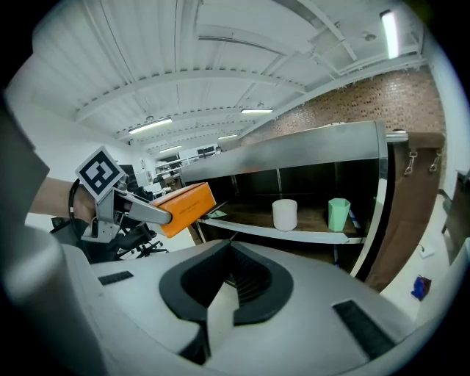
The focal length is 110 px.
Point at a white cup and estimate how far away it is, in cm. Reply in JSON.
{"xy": [286, 215], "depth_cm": 33.9}
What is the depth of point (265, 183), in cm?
77.0
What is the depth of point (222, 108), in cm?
318.9
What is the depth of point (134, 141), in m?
3.261
